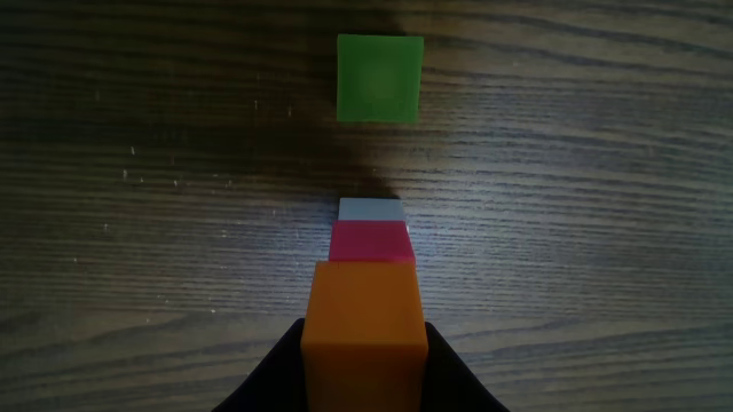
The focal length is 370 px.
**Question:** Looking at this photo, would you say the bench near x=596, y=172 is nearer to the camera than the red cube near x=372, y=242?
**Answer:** No

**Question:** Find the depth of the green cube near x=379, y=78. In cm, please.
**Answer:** Around 11.6 cm

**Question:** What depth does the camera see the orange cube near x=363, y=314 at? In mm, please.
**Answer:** Around 80 mm

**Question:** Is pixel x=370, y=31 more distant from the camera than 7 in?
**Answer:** No

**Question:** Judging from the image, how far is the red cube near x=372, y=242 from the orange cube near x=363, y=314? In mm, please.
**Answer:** Around 39 mm

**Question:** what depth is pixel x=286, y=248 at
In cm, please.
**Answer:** Around 16.7 cm

